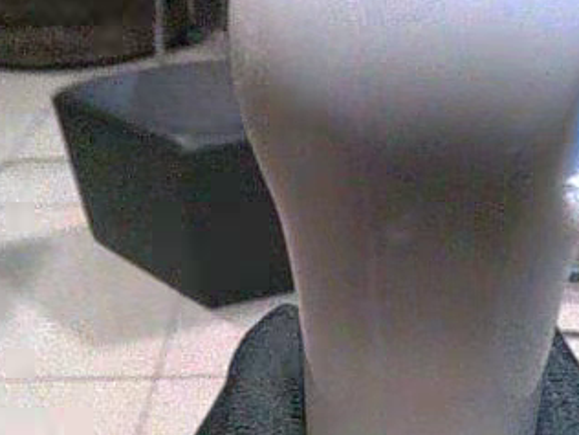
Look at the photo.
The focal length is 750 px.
Looking through the camera, the point at (356, 413) is about 6.0 cm away.
Of the point at (231, 402) and the point at (206, 307), the one sitting further away is the point at (206, 307).
The image puts the point at (378, 373) at a depth of 5.7 cm.
The image puts the point at (77, 366) at a depth of 107.5 cm.
The estimated distance from the point at (77, 366) to the point at (378, 373) is 108.2 cm.
